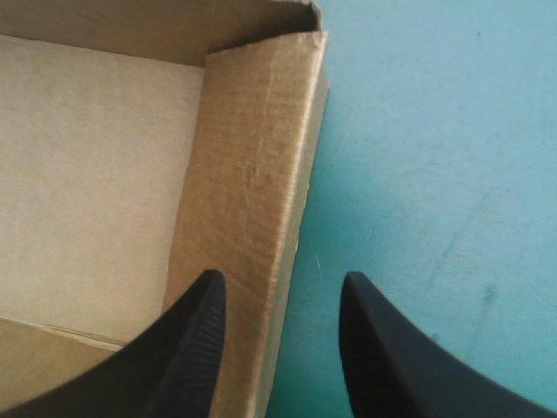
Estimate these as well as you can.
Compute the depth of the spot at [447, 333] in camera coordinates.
247 mm

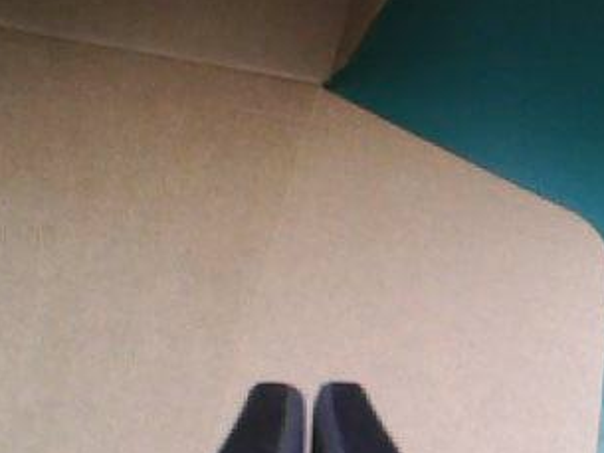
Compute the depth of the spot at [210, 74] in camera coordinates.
282 mm

